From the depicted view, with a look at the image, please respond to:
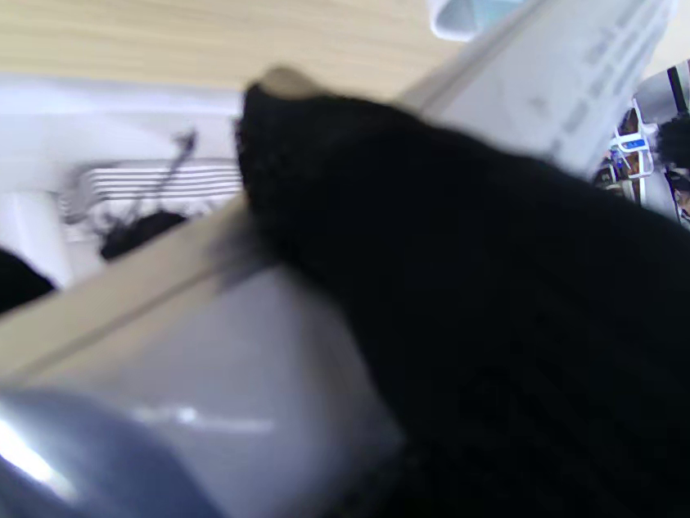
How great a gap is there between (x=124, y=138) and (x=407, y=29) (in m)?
0.307

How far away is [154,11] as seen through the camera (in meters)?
0.330

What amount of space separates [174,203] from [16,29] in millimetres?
192

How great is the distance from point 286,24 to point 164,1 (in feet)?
0.361

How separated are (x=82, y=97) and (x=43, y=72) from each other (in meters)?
0.048

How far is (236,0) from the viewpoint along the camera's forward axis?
0.346 meters

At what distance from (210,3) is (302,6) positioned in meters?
0.077

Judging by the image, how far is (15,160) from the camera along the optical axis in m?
0.392

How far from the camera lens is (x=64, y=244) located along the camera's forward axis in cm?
40.5

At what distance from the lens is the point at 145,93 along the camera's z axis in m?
0.440

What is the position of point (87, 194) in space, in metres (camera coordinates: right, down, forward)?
(-0.251, -0.062, 0.419)

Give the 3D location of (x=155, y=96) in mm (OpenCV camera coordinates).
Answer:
(-195, -166, 450)

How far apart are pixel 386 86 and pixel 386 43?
0.113 meters

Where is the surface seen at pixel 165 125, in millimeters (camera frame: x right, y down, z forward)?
(-192, -142, 470)

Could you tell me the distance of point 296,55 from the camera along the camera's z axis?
0.456m

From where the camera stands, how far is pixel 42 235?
0.391 metres

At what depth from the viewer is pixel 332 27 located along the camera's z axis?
1.388ft

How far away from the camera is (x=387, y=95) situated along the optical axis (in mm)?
620
